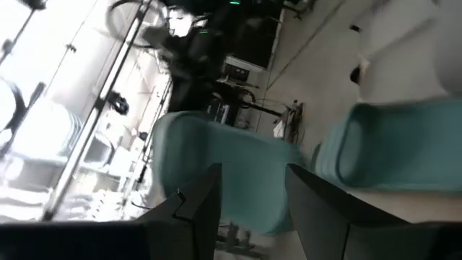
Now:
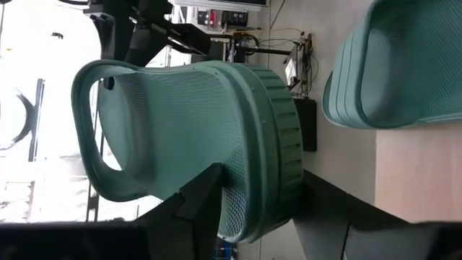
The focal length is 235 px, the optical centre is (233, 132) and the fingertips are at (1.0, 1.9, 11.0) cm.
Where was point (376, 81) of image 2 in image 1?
[350, 156]
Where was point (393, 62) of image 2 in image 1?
[363, 145]
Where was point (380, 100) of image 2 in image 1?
[352, 168]
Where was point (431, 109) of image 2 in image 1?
[386, 179]
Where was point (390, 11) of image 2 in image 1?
[364, 112]
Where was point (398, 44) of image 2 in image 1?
[368, 133]
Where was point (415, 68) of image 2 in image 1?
[376, 152]
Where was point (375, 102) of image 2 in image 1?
[349, 169]
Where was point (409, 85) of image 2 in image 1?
[372, 162]
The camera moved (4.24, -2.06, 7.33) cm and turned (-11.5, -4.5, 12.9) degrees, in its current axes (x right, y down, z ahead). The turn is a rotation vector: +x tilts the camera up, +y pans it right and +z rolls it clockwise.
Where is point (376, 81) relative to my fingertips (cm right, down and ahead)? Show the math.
In image 1: (350, 156)
Lens distortion: small
Without the rotation = (350, 156) rotated by (11.5, 4.5, -12.9) degrees = (373, 79)
Disparity in x = 373 − 376 = -3 px, too small to triangulate
Estimated depth ≈ 21.9 cm
Right of the camera ≈ 13.5 cm
Down from the camera ≈ -4.7 cm
From the fingertips = (right, down, depth) − fingertips = (13.5, -4.7, 21.9) − (1.0, 1.9, 11.0) = (12.5, -6.6, 10.9) cm
Is that point where the fingertips would close? no
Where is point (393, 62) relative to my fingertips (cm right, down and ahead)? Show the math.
In image 1: (363, 145)
Lens distortion: small
Without the rotation = (363, 145) rotated by (11.5, 4.5, -12.9) degrees = (386, 64)
Disparity in x = 386 − 393 = -7 px, too small to triangulate
Estimated depth ≈ 20.2 cm
Right of the camera ≈ 14.0 cm
Down from the camera ≈ -6.1 cm
From the fingertips = (right, down, depth) − fingertips = (14.0, -6.1, 20.2) − (1.0, 1.9, 11.0) = (13.0, -8.0, 9.2) cm
Is that point where the fingertips would close? no
